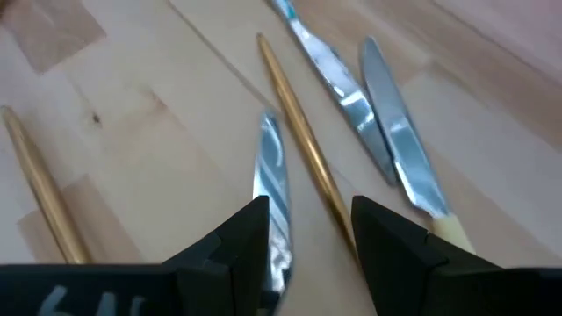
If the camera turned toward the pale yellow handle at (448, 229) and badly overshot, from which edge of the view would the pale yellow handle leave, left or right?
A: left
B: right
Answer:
A
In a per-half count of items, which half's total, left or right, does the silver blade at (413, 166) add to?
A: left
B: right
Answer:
B
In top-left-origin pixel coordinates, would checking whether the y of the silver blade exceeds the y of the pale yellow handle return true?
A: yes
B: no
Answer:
B
